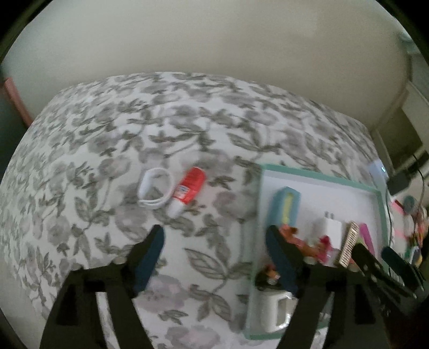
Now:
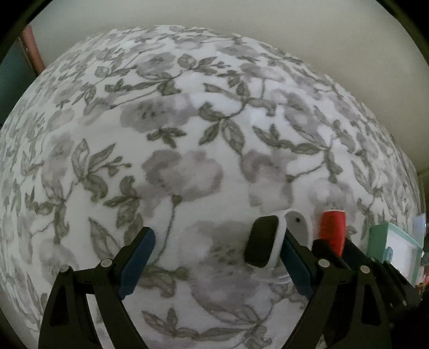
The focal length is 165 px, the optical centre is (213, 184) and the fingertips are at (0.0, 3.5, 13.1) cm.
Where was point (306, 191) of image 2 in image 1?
[178, 160]
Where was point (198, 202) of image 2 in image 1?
[120, 177]
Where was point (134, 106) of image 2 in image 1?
[93, 140]
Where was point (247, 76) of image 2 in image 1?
[153, 105]
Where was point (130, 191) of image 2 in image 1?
[92, 179]
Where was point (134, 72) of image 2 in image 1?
[93, 120]
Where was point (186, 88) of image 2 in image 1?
[118, 124]
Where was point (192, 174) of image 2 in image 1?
[117, 166]
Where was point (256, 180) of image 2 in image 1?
[146, 161]
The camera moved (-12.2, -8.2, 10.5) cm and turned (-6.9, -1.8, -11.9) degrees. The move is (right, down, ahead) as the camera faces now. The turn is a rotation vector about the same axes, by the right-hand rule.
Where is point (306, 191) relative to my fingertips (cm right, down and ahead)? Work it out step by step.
In image 1: (178, 160)
Lens distortion: too large to triangulate
Depth ~ 13.8 cm
Right of the camera ~ 8.7 cm
Down from the camera ~ 0.6 cm
Offset = (right, down, depth) - fingertips = (8.7, 0.6, 13.8) - (0.0, 3.5, 13.1) = (8.7, -2.9, 0.7) cm
Between the fingers? no
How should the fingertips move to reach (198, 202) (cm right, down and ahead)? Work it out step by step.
In image 1: (120, 177)
Lens distortion: too large to triangulate
Depth ~ 12.6 cm
Right of the camera = (x - centre x) * depth / focal length = (198 - 213) * 12.6 / 165 = -1.1 cm
Down from the camera = (y - centre y) * depth / focal length = (202 - 184) * 12.6 / 165 = 1.4 cm
Offset = (right, down, depth) - fingertips = (-1.1, 1.4, 12.6) - (0.0, 3.5, 13.1) = (-1.1, -2.1, -0.5) cm
Between the fingers? no
